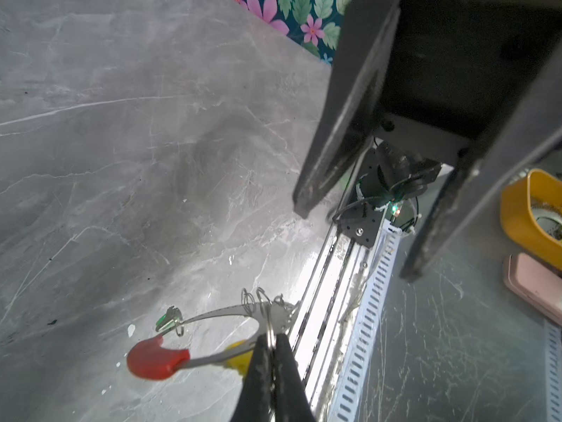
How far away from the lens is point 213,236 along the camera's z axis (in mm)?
358

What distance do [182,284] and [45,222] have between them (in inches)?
7.60

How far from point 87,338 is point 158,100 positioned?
0.350 m

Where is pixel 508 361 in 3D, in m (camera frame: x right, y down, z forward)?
(0.400, 0.248, 0.424)

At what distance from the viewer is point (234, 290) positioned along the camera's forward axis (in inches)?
13.43

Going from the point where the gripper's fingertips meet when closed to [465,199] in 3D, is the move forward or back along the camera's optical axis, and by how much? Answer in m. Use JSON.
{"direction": "back", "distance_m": 0.022}

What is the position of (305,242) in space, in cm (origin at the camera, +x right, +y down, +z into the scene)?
(3.9, 5.0, 39.7)

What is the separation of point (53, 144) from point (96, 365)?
294 mm

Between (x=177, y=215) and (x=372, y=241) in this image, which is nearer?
(x=177, y=215)

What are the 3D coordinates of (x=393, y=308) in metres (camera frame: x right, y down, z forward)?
(0.187, 0.153, 0.397)

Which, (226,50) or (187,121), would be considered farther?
(226,50)

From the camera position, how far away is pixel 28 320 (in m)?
0.266

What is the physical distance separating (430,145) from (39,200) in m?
0.443

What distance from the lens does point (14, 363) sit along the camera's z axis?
0.251m

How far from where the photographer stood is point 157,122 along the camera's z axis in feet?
1.294

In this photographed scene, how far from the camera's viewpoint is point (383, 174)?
0.384 metres

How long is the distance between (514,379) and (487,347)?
62 millimetres

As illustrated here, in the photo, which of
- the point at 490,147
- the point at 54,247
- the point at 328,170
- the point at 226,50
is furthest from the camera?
the point at 226,50

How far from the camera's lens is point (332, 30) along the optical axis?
568 mm

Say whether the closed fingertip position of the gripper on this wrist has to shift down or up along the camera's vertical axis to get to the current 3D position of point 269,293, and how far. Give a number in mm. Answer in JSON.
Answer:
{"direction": "down", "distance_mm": 64}

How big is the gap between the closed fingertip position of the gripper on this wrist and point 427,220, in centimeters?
7.2

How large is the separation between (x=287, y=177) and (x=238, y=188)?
0.092m

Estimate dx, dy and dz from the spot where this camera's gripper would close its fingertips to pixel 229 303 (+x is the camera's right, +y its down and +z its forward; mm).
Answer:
(-71, 71, 240)

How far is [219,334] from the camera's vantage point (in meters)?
0.317

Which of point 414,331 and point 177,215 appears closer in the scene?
point 177,215

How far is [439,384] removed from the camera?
37.6 centimetres

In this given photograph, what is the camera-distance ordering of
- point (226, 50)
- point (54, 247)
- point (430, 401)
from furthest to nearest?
point (226, 50) → point (430, 401) → point (54, 247)
